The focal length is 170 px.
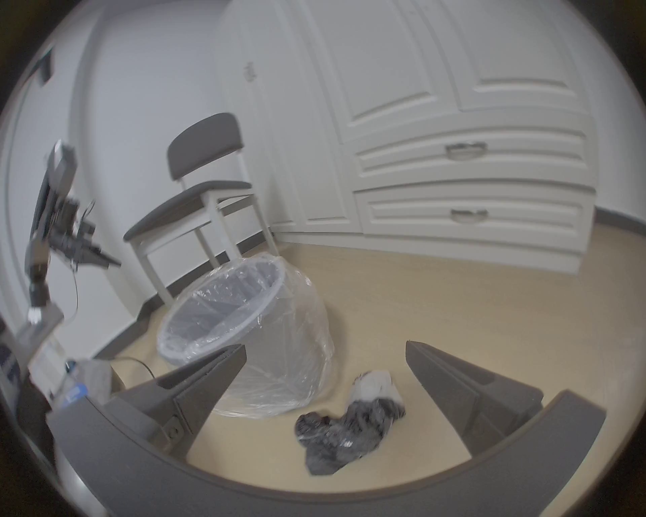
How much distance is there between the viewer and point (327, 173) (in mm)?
684

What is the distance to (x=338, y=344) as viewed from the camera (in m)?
0.39

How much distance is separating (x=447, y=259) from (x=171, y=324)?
759mm

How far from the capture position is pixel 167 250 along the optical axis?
947 millimetres

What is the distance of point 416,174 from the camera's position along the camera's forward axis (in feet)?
1.49

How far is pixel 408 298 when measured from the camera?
44.3 centimetres

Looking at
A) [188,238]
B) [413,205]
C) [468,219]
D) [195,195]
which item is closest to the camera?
[195,195]

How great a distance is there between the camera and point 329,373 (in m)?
0.33

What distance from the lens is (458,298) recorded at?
376mm

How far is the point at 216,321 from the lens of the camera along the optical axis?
28.2 centimetres

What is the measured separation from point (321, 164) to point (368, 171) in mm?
224

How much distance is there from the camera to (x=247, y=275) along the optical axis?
32.8 cm

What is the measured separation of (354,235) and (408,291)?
393 millimetres

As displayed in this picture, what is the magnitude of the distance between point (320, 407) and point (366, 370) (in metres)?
0.12

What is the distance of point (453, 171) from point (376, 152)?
242mm

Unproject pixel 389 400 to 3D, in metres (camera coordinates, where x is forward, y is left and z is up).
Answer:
(0.191, -0.091, -0.195)

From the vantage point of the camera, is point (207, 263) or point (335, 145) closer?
point (335, 145)

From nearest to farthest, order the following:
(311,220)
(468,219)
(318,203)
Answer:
(468,219) < (318,203) < (311,220)

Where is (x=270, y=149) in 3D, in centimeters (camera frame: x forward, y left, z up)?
(82.8, 28.4, 59.0)

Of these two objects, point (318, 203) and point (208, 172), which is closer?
point (318, 203)

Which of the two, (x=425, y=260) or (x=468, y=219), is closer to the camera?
(x=468, y=219)

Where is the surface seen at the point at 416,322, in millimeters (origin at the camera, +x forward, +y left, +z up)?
(368, -220, -150)

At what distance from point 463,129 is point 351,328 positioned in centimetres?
58.9
